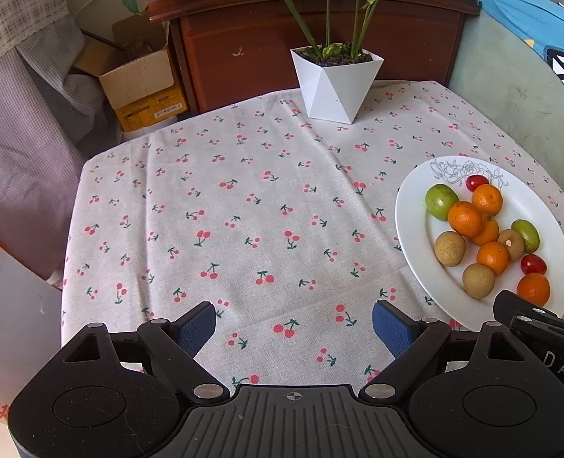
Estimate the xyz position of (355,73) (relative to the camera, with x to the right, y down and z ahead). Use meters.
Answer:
(0.081, -0.177, 0.293)

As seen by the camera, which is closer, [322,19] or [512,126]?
[322,19]

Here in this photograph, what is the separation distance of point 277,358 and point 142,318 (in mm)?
109

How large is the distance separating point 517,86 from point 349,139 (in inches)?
12.31

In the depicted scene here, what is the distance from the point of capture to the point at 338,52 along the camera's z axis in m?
0.291

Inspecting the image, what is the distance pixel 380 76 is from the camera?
40.9cm

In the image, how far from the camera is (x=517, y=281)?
0.197 metres

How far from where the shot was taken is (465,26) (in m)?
0.349

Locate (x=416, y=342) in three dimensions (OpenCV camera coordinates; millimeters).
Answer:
(42, 35, 80)

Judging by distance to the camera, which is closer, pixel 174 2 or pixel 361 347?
pixel 361 347

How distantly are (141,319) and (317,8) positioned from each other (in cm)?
38.8

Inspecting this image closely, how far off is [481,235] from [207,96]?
0.361m

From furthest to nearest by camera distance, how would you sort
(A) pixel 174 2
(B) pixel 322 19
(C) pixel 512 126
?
(C) pixel 512 126
(B) pixel 322 19
(A) pixel 174 2

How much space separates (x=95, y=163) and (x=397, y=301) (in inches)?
15.41

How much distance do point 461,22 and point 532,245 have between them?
0.405 m

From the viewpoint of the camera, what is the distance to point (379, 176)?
287 mm

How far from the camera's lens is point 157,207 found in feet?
0.904

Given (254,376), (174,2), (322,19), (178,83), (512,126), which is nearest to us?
(254,376)

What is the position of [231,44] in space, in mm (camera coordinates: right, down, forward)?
(-65, -230, 310)

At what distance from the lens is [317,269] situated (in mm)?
229

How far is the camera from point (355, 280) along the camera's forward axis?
0.219 metres

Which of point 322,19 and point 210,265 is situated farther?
point 322,19

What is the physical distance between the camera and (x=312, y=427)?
0.150 feet
